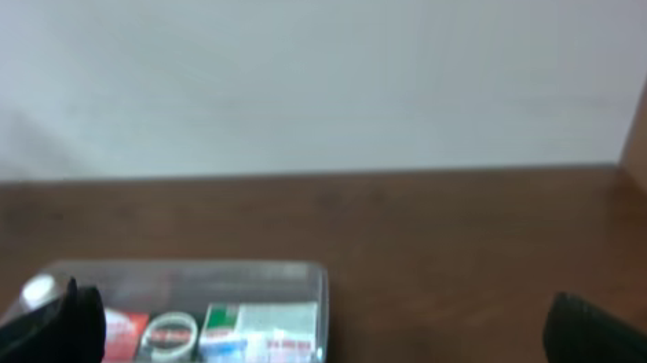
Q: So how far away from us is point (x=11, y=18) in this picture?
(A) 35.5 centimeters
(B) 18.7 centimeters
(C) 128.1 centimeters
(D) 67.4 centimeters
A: (D)
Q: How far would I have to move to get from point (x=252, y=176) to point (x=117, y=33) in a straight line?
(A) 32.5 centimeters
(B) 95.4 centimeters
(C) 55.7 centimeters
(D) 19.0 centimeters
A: (A)
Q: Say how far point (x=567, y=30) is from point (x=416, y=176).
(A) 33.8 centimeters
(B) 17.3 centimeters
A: (A)
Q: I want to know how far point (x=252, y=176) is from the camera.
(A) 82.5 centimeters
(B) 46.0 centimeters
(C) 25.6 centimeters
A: (A)
